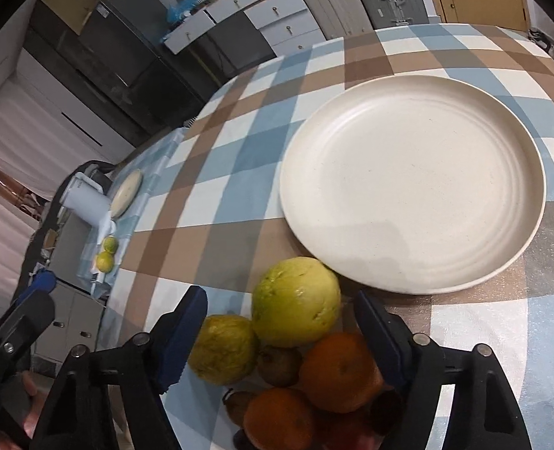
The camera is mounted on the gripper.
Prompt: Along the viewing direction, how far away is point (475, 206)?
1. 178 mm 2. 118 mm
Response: 2

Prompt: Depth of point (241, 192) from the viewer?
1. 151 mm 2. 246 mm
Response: 2

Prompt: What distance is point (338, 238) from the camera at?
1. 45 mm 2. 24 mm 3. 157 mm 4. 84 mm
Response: 3

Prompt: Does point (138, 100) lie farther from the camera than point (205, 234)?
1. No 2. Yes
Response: 2

